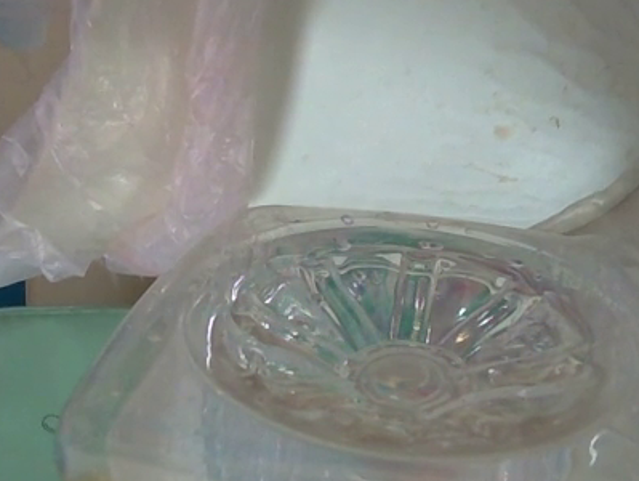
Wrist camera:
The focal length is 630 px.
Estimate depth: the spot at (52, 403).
approximately 0.629 meters
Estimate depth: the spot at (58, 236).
approximately 0.160 meters
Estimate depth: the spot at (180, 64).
approximately 0.131 meters
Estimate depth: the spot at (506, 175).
approximately 0.245 meters
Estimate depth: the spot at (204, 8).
approximately 0.126 meters
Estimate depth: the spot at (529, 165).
approximately 0.248 meters
